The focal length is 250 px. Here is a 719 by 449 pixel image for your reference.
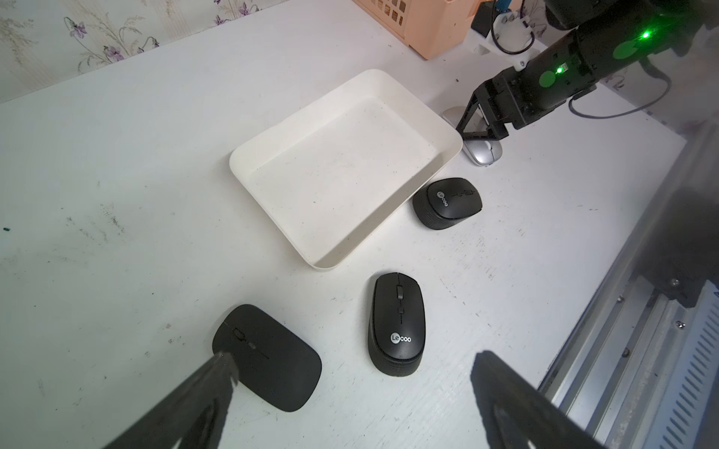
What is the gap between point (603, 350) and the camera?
302 millimetres

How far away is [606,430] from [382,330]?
0.861 feet

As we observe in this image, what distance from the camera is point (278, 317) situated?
0.276 metres

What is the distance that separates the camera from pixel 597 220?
37.6cm

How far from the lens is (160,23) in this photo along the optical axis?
1.367ft

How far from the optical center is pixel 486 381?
0.086 m

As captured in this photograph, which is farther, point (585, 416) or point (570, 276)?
point (570, 276)

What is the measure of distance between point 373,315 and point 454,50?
505mm

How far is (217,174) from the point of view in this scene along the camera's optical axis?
1.109ft

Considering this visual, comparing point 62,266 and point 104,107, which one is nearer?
point 62,266

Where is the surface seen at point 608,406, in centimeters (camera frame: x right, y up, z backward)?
(27.9, -19.2, -27.8)

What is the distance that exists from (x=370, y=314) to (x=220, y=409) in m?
0.204

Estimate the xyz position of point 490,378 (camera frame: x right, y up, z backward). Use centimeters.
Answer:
(4.5, -4.9, -8.4)

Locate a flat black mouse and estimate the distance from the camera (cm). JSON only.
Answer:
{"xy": [268, 357], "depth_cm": 24.3}

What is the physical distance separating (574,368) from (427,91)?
0.425 metres

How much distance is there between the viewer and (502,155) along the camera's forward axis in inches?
15.94

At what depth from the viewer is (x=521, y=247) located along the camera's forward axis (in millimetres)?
344

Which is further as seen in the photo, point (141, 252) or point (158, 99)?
point (158, 99)
